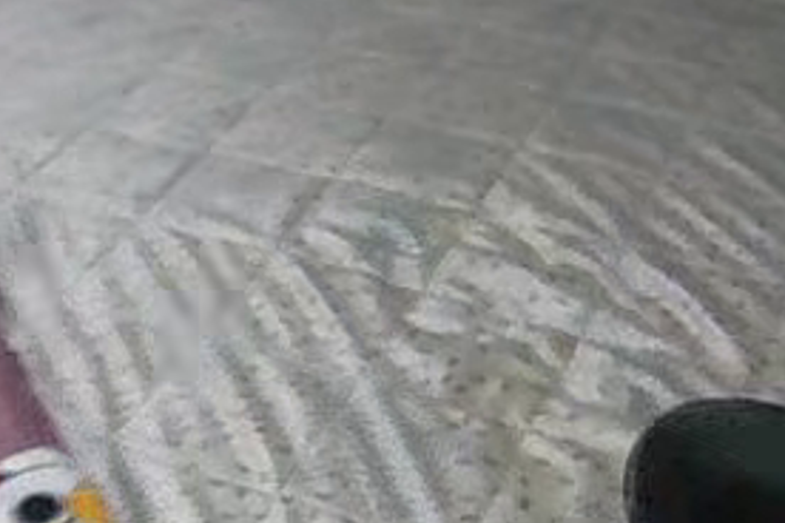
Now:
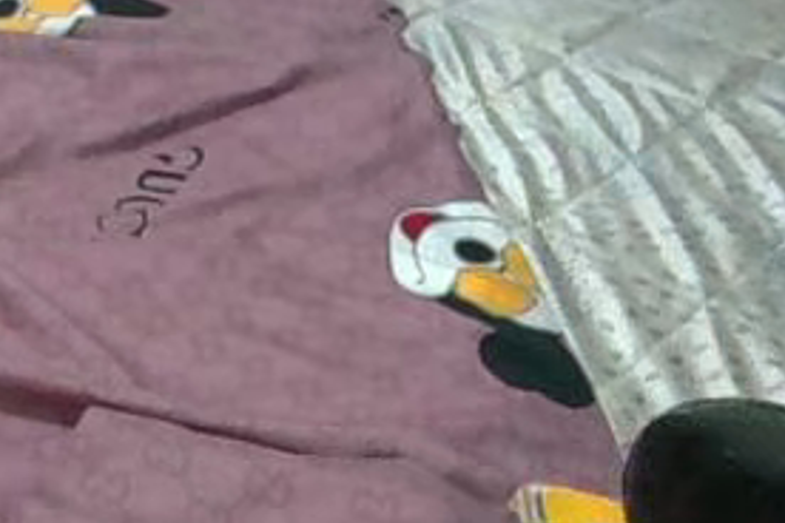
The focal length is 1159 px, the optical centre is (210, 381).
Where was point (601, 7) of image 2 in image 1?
[170, 150]
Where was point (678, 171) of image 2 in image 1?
[247, 336]
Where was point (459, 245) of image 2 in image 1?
[21, 507]
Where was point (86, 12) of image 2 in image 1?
out of view
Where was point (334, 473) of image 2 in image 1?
out of view
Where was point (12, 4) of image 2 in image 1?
out of view
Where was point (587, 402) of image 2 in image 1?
out of view
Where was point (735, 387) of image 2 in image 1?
out of view
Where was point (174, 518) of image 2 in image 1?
out of view
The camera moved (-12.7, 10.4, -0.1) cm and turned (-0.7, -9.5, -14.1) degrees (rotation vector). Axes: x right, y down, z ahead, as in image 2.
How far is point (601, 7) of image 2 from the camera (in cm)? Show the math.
Match in image 1: (170, 150)
Lens distortion: small
With the camera's turn undone = (170, 150) rotated by (0.7, 9.5, 14.1) degrees = (422, 153)
Parallax in x = 422 - 601 = -179 px
Pixels from centre = 422 - 210 = 212 px
Depth = (focal length * move right - pixels from centre * move ahead) / parallax = (1159 * (-12.7) - 212 * (-0.1)) / (-179) = (-14719.3 - (-21.2)) / (-179) = -14698.1 / (-179) = 82.1 cm
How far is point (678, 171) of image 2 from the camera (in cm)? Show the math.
Match in image 1: (247, 336)
Lens distortion: small
With the camera's turn undone = (247, 336) rotated by (0.7, 9.5, 14.1) degrees = (452, 355)
Parallax in x = 452 - 678 = -226 px
Pixels from centre = 452 - 210 = 242 px
Depth = (focal length * move right - pixels from centre * move ahead) / parallax = (1159 * (-12.7) - 242 * (-0.1)) / (-226) = (-14719.3 - (-24.2)) / (-226) = -14695.1 / (-226) = 65.0 cm
